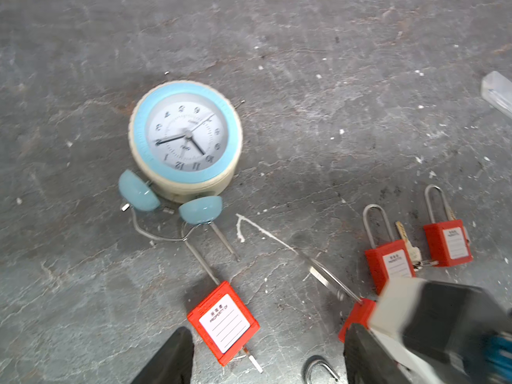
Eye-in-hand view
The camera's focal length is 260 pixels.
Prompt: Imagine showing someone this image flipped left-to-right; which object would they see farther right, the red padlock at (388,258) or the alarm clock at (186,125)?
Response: The alarm clock

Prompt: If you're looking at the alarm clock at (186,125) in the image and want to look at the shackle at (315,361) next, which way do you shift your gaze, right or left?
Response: Right

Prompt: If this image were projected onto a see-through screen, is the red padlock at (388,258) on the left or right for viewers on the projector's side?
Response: Right

